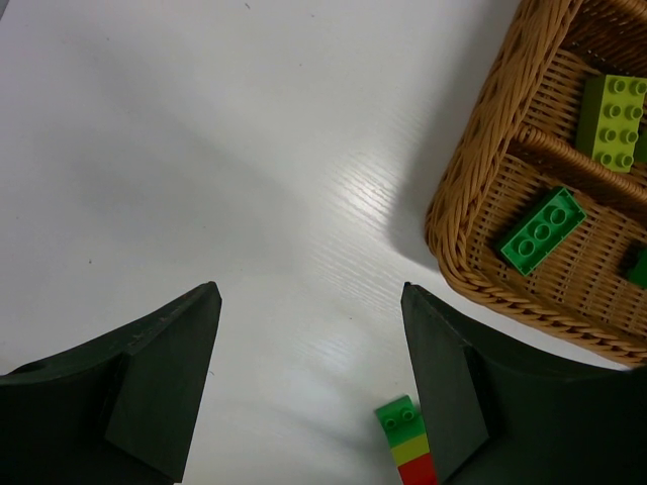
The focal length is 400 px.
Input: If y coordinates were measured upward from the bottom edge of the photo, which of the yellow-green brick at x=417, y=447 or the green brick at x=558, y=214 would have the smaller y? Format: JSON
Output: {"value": "the yellow-green brick"}
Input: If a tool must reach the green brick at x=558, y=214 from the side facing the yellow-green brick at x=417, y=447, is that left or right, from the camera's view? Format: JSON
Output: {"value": "left"}
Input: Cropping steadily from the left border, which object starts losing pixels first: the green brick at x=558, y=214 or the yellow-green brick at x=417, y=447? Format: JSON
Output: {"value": "the yellow-green brick"}
